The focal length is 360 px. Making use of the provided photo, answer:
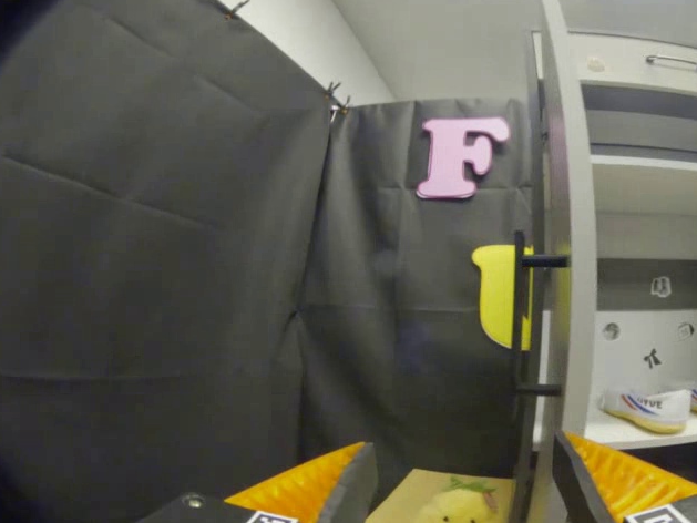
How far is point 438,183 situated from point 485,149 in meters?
0.21

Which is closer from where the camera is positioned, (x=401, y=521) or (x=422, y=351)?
(x=401, y=521)

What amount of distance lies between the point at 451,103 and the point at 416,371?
1.06 m

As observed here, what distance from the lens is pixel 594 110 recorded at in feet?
1.66

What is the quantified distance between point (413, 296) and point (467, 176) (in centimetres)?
45.9

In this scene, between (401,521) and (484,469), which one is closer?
(401,521)

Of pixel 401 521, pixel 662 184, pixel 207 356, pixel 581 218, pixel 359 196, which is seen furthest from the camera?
pixel 359 196

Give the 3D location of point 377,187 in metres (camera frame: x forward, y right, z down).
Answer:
(1.144, 0.086, -0.273)

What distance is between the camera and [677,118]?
0.41m

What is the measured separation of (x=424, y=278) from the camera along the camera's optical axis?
998 millimetres

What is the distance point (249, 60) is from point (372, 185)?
65.5 cm

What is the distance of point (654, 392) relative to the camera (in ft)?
1.66

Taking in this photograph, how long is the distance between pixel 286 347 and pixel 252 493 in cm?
95.7

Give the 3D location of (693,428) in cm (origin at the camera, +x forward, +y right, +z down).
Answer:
(27.8, 47.7, 29.5)

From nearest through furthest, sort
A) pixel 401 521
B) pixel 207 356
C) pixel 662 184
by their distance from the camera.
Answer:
1. pixel 662 184
2. pixel 401 521
3. pixel 207 356

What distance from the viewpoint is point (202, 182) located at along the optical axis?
33.44 inches

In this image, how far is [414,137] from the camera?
1.16 m

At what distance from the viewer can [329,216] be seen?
3.805 ft

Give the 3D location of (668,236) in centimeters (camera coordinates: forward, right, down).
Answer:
(53.8, 68.4, -6.9)

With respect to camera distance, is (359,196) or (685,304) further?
(359,196)

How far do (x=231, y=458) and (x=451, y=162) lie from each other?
1183 millimetres

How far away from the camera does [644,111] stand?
443 mm

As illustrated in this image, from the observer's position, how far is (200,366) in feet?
2.56
